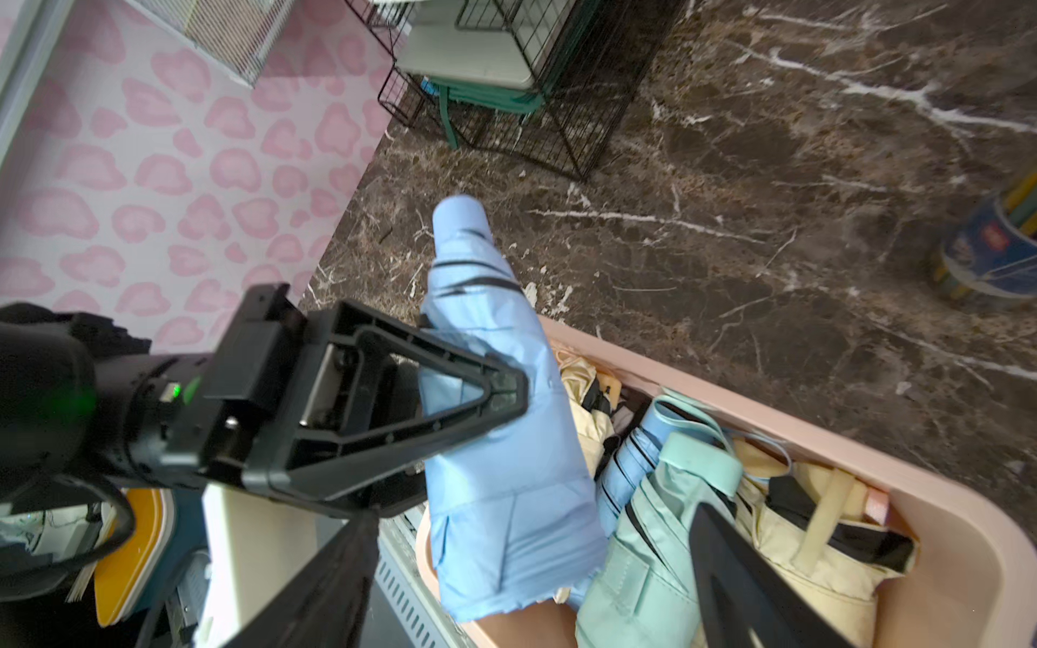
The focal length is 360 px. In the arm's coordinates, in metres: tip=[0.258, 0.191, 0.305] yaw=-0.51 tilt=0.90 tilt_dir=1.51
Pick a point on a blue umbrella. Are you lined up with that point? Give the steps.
Blue umbrella: pixel (513, 509)
Going straight down, the gripper lands at: (579, 516)
Offset right in the picture ≈ -0.018 m
Offset up in the picture ≈ 0.002 m
Picture right, in the arm's axes = (cos(yaw), sin(yaw)) = (cos(-0.51), sin(-0.51)) = (0.873, -0.488)
Picture up, in the arm's axes = (-sin(yaw), cos(yaw)) = (0.488, 0.873)
Move = offset right × picture right + offset up × picture up = -0.018 × (0.873, -0.488) + 0.002 × (0.488, 0.873) = (-0.015, 0.011) m
Goal = tip + move = (0.258, 0.191) + (-0.015, 0.011) = (0.243, 0.202) m
Length of the move = √((-0.015)² + 0.011²) = 0.019 m
Lined up (within 0.02 m)? 0.019 < 0.02, so yes
